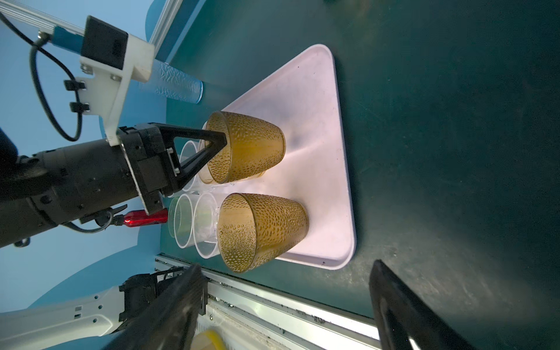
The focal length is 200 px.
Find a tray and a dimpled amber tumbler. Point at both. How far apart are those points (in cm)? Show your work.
Tray: at (294, 99), depth ≈ 30.1 cm
Dimpled amber tumbler: at (263, 224), depth ≈ 19.4 cm
Difference across the image ≈ 15.1 cm
Depth difference = 30.1 - 19.4 = 10.7 cm
Distance = √(difference across the image² + depth difference²) = √(15.1² + 10.7²) = 18.5 cm
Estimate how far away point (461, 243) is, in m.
0.16
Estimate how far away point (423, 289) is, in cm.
17.5
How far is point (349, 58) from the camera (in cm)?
24.6
